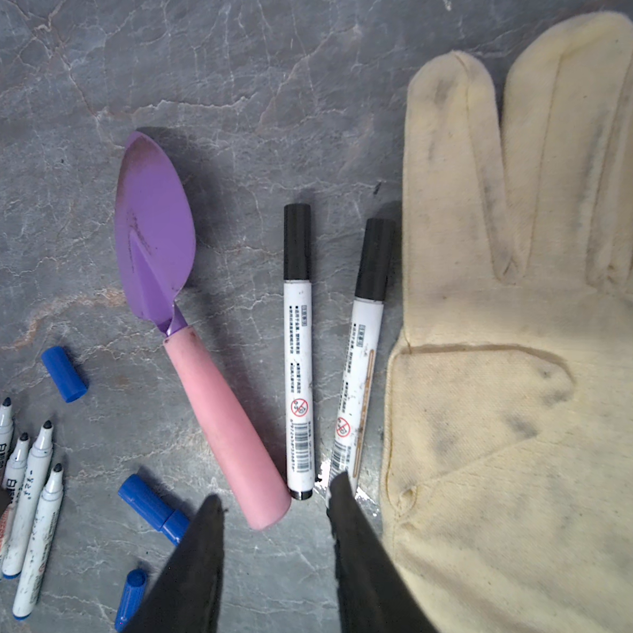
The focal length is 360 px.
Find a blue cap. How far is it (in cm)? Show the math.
Location: (70, 386)
Endpoints: (48, 349), (78, 398)
Apparent span = √((78 − 48)² + (398 − 349)²) = 57 px
True span ≈ 3.6 cm
Depth = focal length × true span ÷ apparent span = 360 × 3.6 ÷ 57 = 22.7 cm
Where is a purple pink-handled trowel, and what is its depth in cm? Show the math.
Location: (152, 210)
Endpoints: (124, 154), (252, 527)
Apparent span = √((252 − 124)² + (527 − 154)²) = 394 px
True span ≈ 19.8 cm
Depth = focal length × true span ÷ apparent span = 360 × 19.8 ÷ 394 = 18.1 cm
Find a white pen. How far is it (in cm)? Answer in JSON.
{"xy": [38, 462], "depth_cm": 24.2}
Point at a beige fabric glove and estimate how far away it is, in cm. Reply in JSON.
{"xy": [588, 393], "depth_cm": 14.1}
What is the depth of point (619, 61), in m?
0.12
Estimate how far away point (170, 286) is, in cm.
17.3
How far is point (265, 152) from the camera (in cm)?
18.4
